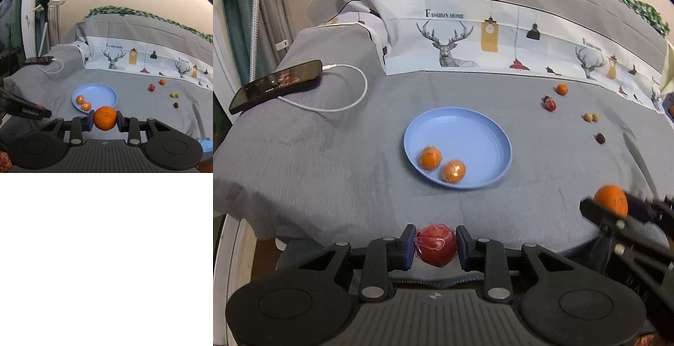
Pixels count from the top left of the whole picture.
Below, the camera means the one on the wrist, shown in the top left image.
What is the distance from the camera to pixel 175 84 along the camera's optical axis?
0.60 m

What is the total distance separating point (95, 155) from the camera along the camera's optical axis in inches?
1.80

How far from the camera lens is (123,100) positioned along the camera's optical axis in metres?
0.47

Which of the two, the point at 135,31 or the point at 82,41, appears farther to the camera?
the point at 82,41

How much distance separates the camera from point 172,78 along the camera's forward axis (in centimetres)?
65.1

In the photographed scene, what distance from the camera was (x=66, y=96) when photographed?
45.1 cm

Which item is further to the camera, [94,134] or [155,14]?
[155,14]

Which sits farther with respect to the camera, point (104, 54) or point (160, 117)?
point (104, 54)

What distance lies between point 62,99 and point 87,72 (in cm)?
29.9

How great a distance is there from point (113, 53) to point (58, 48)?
424 millimetres

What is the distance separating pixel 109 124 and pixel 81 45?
27.39 inches

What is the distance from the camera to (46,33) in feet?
2.36

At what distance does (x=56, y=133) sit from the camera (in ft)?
0.21

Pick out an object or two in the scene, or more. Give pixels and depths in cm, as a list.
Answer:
- blue plate (101, 93): 48.7 cm

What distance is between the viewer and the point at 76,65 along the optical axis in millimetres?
605

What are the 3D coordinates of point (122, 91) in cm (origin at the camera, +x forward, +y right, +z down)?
(52.0, 8.9, 1.4)

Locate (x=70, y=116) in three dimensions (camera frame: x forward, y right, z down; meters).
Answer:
(0.369, -0.138, 0.108)

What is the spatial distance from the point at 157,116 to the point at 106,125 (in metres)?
0.36
